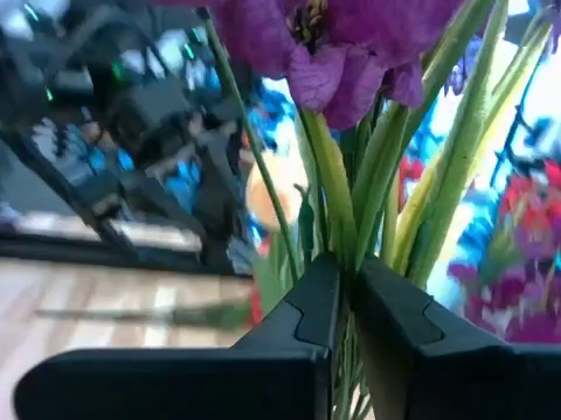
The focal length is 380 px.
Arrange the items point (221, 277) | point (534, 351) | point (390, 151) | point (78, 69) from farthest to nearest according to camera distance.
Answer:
point (221, 277) → point (78, 69) → point (390, 151) → point (534, 351)

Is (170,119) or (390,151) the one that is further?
(170,119)

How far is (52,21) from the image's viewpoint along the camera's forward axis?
0.360 meters

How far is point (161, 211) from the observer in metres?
0.370

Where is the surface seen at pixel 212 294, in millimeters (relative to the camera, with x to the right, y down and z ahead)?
(-113, 143, 654)

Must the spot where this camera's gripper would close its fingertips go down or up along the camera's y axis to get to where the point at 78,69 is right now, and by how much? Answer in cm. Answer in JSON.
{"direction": "up", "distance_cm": 14.2}

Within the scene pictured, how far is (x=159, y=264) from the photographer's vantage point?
2.260ft

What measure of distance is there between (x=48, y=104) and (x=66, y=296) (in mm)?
349

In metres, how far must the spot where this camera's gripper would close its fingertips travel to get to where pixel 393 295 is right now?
0.033

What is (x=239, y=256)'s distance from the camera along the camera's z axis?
2.347 feet

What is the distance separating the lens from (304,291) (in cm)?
7.8

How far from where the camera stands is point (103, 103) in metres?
0.361

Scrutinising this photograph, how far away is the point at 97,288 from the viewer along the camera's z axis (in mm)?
613

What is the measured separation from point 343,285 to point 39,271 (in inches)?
26.10

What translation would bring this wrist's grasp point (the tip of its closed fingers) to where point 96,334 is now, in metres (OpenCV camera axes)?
(-0.260, 0.146, 0.412)

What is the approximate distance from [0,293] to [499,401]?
672mm

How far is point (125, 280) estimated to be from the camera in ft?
2.120

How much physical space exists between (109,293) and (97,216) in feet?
0.949

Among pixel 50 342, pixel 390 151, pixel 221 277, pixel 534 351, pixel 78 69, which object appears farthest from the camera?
pixel 221 277

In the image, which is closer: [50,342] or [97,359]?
[97,359]

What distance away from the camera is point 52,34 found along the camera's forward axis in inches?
13.69

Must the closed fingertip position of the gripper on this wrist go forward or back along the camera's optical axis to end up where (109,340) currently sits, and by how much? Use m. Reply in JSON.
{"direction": "forward", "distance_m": 0.404}

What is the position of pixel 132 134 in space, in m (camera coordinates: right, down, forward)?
(-0.134, -0.069, 0.360)

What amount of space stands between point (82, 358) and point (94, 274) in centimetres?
67.8

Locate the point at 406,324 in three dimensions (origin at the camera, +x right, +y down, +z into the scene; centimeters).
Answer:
(2.2, 2.0, 6.4)

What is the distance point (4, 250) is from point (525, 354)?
76.3 cm

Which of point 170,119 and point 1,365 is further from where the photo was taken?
point 1,365
